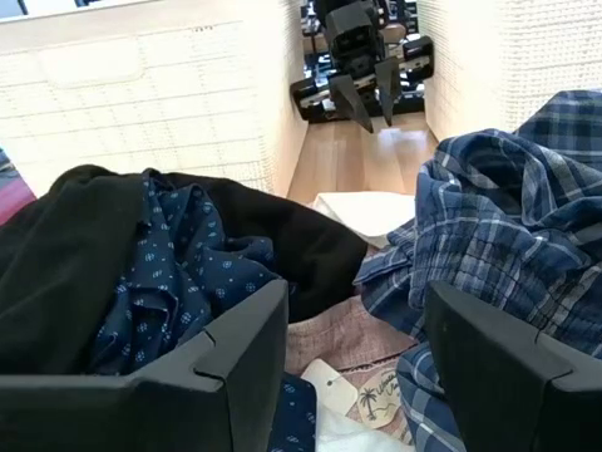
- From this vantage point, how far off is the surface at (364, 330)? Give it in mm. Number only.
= 234
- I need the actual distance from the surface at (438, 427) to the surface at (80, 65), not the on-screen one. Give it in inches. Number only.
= 14.9
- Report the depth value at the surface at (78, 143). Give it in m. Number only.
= 0.399
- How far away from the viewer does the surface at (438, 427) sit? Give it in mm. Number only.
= 136
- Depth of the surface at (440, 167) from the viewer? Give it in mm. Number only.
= 151
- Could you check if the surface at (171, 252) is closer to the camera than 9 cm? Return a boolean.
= false
